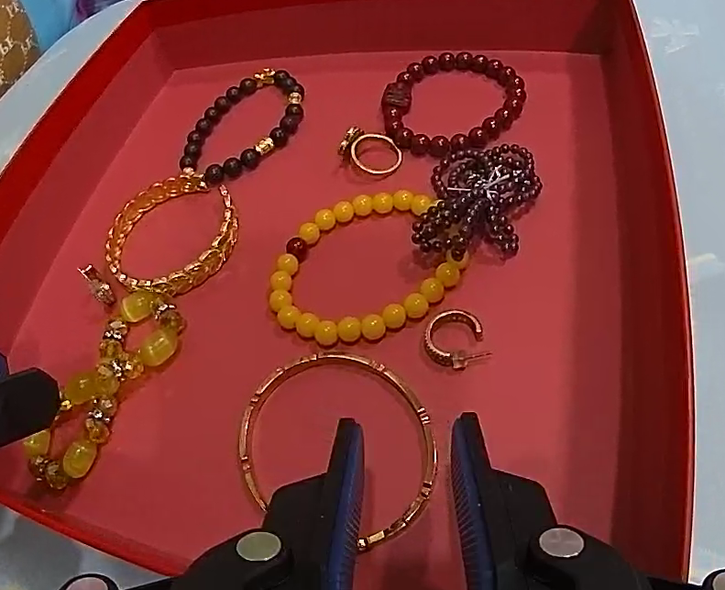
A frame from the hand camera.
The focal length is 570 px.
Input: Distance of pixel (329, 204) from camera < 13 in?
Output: Yep
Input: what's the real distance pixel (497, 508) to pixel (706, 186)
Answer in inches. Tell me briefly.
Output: Just about 6.3 in.
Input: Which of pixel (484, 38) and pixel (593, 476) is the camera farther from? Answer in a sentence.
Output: That's pixel (484, 38).
